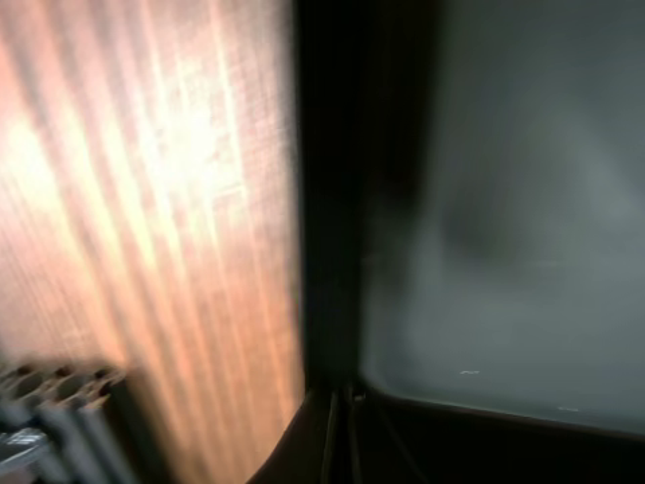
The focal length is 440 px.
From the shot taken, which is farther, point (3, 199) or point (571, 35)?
point (3, 199)

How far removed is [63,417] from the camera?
0.573ft

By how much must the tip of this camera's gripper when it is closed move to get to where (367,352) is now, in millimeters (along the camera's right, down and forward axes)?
(12, 3, 51)

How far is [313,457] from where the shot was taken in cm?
6.1

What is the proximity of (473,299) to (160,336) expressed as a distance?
11.4 centimetres

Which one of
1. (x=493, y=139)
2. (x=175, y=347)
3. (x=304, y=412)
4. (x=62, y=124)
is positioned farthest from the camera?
(x=175, y=347)

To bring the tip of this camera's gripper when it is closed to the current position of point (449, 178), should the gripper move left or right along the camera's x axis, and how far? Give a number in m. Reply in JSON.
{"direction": "right", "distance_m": 0.030}

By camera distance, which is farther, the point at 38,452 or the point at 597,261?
the point at 38,452

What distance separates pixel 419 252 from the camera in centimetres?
12.4

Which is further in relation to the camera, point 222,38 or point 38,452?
point 38,452

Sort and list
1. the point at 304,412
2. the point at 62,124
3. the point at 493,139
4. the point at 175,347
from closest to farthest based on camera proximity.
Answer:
the point at 304,412, the point at 493,139, the point at 62,124, the point at 175,347

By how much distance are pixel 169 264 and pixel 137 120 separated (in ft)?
0.156

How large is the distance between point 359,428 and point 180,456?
16.5 centimetres

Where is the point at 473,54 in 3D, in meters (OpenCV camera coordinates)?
(0.035, -0.043, 0.098)

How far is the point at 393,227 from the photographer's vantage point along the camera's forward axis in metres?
0.122

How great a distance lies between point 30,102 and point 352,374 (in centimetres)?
13.2

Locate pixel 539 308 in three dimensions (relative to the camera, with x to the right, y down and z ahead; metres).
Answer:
(0.063, 0.019, 0.123)

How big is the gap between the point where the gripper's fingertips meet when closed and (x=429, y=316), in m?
0.049

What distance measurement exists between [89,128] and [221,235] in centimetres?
4.9

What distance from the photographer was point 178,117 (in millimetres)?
123

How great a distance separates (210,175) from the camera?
0.424 feet

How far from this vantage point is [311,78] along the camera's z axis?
109 mm

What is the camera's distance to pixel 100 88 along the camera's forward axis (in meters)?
0.125

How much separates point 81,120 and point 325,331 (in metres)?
0.098

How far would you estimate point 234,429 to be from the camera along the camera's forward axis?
18.4cm

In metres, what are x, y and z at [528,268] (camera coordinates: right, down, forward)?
(0.057, 0.007, 0.118)

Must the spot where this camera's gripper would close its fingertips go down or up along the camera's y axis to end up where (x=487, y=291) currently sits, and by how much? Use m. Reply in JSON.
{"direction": "up", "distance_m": 0.020}
